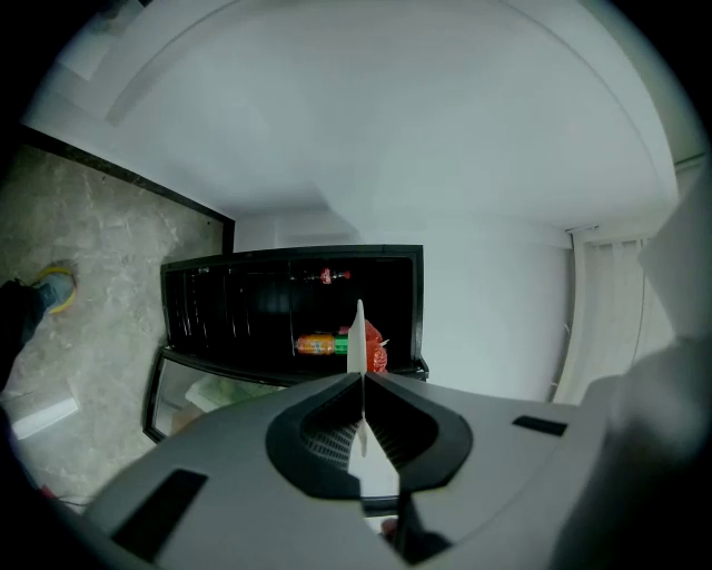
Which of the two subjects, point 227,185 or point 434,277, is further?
point 434,277

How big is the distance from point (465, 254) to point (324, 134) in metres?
0.867

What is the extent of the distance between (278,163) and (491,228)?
111.6 centimetres

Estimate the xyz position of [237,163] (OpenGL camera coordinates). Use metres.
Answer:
(-0.416, 0.429, -0.431)

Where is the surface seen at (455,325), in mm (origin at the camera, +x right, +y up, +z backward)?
(547, -220, -846)

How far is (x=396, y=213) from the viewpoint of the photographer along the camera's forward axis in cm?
83.6

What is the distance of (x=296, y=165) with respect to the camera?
0.488 meters

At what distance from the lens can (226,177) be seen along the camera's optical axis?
0.495 m

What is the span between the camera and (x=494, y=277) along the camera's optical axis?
827 mm

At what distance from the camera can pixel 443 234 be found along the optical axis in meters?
0.830

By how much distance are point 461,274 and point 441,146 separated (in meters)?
0.657

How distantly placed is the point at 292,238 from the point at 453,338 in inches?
42.07

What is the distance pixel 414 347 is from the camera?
1.477 ft

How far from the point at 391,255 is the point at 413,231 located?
0.491 meters

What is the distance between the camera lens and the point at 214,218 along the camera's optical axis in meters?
0.791

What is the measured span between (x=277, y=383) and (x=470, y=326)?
0.971 m

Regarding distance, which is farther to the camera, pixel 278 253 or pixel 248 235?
pixel 248 235

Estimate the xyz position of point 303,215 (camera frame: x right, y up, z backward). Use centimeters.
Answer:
(-30.2, 39.6, -87.1)

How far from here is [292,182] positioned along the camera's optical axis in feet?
1.911

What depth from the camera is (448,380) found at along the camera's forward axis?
85.5 centimetres

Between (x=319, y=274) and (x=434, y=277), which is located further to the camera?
(x=434, y=277)
